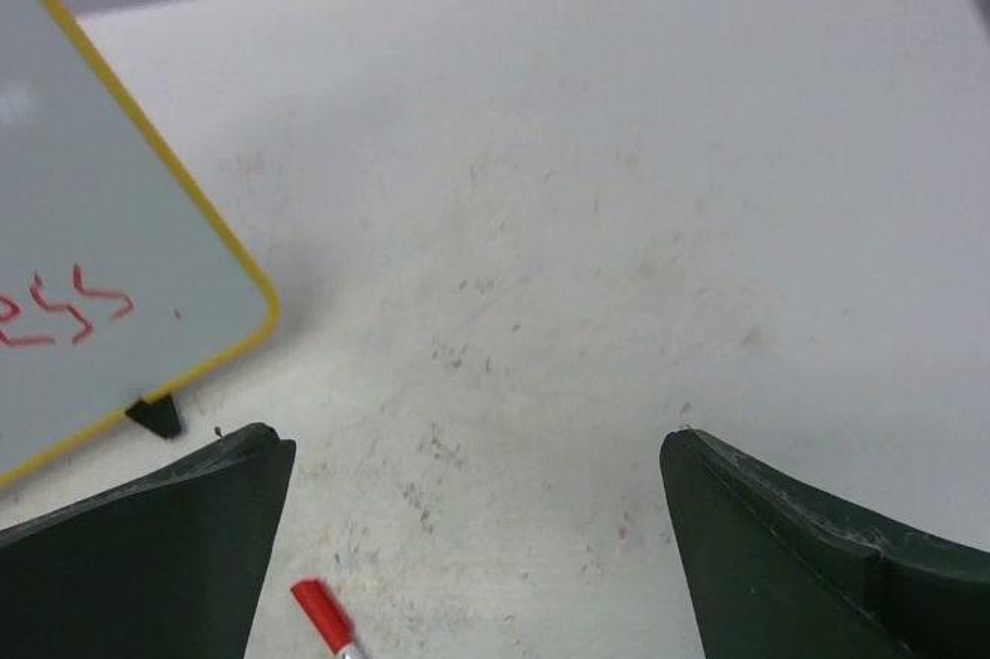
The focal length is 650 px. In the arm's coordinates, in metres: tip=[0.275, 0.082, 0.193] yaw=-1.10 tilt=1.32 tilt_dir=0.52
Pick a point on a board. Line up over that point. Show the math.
Board: at (8, 224)
Going straight down, the gripper lands at: (550, 558)
Gap right in the picture ≈ -0.238 m
Gap up in the picture ≈ 0.139 m
Picture right, in the arm's axes = (cos(yaw), sin(yaw)) = (cos(-1.10), sin(-1.10)) = (0.454, -0.891)
Picture up, in the arm's axes = (-sin(yaw), cos(yaw)) = (0.891, 0.454)
Move = gap right · picture right + gap up · picture up = -0.238 · (0.454, -0.891) + 0.139 · (0.891, 0.454) = (0.016, 0.275) m
New position = tip + move = (0.275, 0.082) + (0.016, 0.275) = (0.291, 0.357) m
Distance to move = √(0.016² + 0.275²) = 0.275 m
Lined up before moving (within 0.02 m)? 0.275 ≥ 0.02, so no
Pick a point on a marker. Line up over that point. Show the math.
Marker: at (343, 637)
Going straight down, the gripper lands at: (550, 558)
Gap right in the picture ≈ -0.105 m
Gap up in the picture ≈ -0.036 m
Picture right, in the arm's axes = (cos(yaw), sin(yaw)) = (cos(-1.10), sin(-1.10)) = (0.454, -0.891)
Picture up, in the arm's axes = (-sin(yaw), cos(yaw)) = (0.891, 0.454)
Move = gap right · picture right + gap up · picture up = -0.105 · (0.454, -0.891) + (-0.036) · (0.891, 0.454) = (-0.080, 0.077) m
New position = tip + move = (0.275, 0.082) + (-0.080, 0.077) = (0.195, 0.159) m
Distance to move = √((-0.080)² + 0.077²) = 0.111 m
Lined up before moving (within 0.02 m)? 0.111 ≥ 0.02, so no
